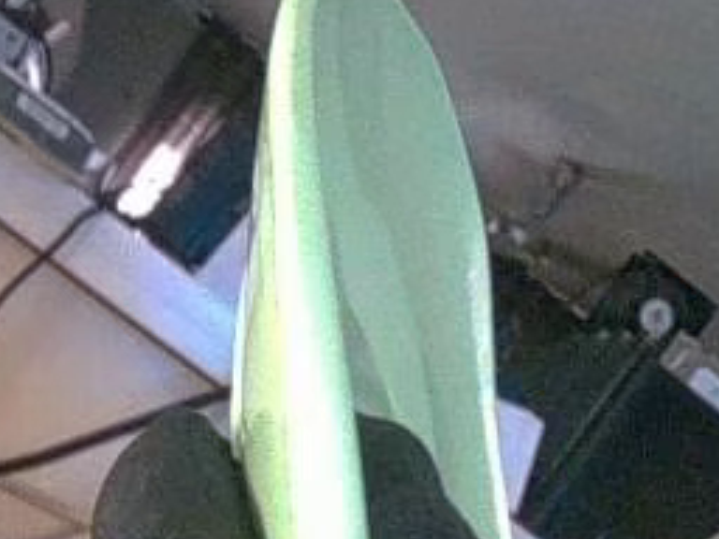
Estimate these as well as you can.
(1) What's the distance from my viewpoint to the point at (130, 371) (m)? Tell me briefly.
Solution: From the lens, the point at (130, 371) is about 0.551 meters away.
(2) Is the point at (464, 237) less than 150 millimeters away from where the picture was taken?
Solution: nope
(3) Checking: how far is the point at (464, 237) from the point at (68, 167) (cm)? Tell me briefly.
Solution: Measured point to point, the point at (464, 237) and the point at (68, 167) are 34.6 centimeters apart.
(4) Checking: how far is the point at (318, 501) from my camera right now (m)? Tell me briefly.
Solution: The range from the camera to the point at (318, 501) is 0.070 meters.
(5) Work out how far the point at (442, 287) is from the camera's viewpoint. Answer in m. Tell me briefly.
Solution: In this image, the depth of the point at (442, 287) is roughly 0.197 meters.
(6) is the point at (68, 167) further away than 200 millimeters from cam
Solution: yep
